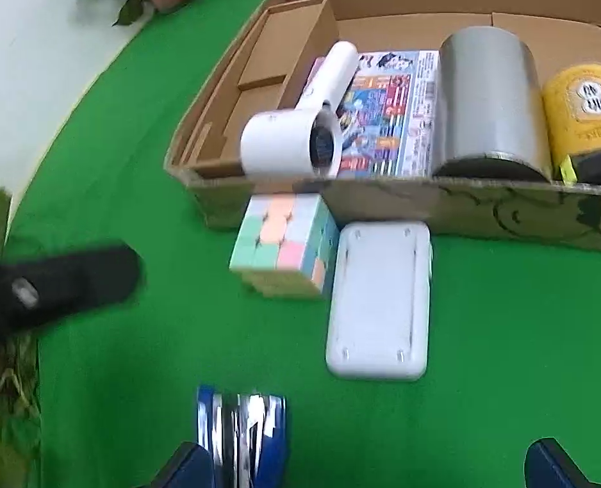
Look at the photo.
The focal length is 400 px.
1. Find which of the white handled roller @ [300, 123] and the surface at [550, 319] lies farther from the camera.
white handled roller @ [300, 123]
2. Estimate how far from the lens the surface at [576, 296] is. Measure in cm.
23.3
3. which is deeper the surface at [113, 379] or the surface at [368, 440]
surface at [113, 379]
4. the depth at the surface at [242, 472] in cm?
24.2
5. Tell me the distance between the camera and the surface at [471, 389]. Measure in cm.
23.2
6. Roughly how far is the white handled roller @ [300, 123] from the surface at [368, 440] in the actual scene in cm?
23.2
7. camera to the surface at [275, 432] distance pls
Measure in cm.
25.5
